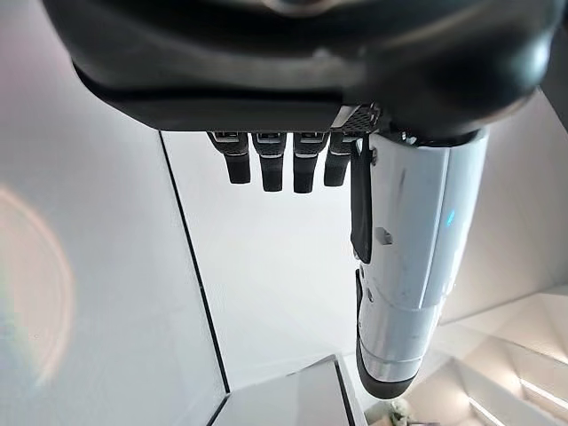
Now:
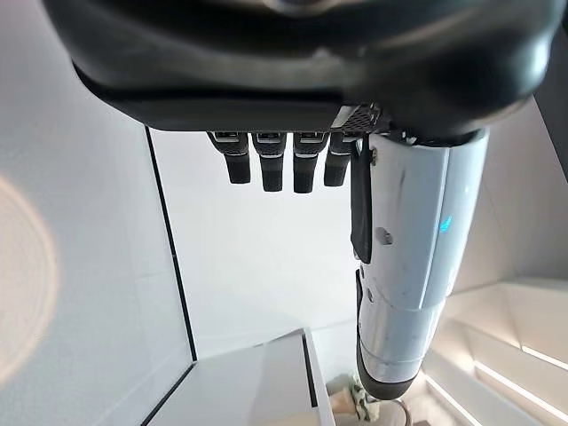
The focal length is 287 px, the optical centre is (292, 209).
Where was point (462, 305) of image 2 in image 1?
[501, 320]
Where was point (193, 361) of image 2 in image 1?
[227, 394]
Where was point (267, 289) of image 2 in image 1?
[295, 315]
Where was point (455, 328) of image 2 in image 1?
[495, 345]
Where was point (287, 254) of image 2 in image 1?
[313, 278]
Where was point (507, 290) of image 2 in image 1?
[547, 301]
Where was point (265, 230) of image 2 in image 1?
[288, 255]
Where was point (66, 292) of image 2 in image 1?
[106, 335]
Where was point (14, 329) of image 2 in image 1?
[62, 377]
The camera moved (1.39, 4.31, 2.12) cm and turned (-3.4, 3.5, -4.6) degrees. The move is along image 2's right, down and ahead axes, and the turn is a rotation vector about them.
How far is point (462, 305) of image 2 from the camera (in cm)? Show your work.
Same point in image 1: (501, 320)
Lens distortion: small
Corrected for the turn = (501, 320) rotated by (3.4, -3.5, 4.6) degrees = (463, 312)
Disparity in y = 312 − 305 = 7 px, too small to triangulate
Estimated depth ≈ 169.4 cm
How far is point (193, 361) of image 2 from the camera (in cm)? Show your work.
Same point in image 1: (227, 394)
Lens distortion: small
Corrected for the turn = (227, 394) rotated by (3.4, -3.5, 4.6) degrees = (197, 367)
Disparity in y = 367 − 361 = 6 px, too small to triangulate
Estimated depth ≈ 161.9 cm
